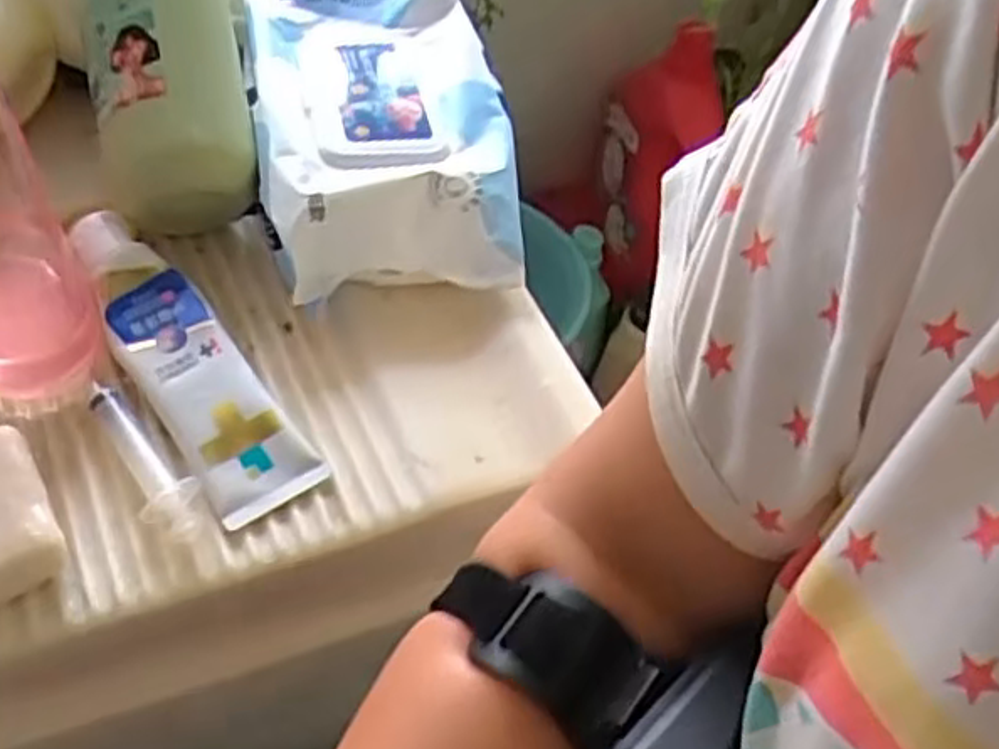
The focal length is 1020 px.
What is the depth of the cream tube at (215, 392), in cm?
43.8
